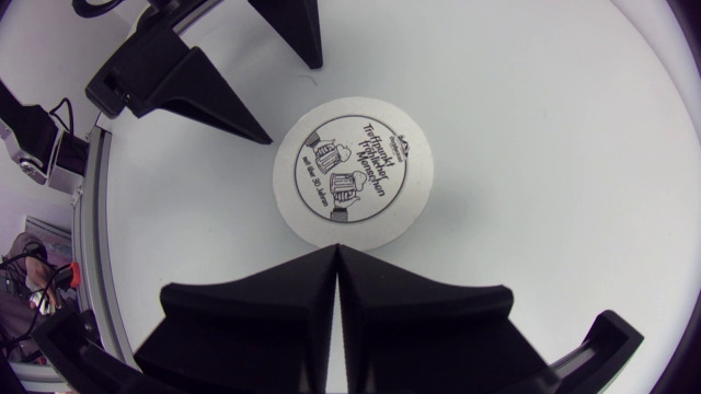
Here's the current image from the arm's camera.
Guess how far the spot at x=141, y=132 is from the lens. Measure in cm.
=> 23.4 cm.
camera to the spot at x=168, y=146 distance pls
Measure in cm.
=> 20.7 cm.
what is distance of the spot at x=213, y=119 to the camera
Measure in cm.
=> 11.5 cm.
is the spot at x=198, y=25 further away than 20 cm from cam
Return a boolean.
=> True
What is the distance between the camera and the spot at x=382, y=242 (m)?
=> 0.135 m.
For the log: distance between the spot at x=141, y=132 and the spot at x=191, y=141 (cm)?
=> 12.0 cm.
